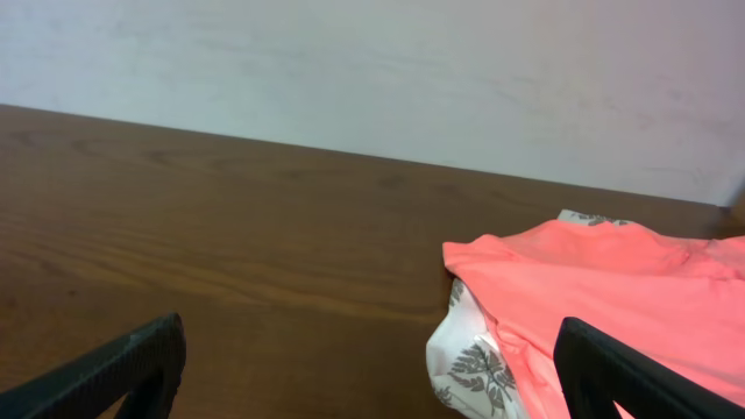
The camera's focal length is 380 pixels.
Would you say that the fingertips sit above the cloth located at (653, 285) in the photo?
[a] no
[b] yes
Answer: a
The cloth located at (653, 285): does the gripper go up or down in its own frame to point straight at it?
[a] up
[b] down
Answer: b
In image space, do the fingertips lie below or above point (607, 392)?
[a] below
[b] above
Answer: b
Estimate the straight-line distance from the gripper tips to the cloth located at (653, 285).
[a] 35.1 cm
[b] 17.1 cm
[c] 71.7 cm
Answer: a
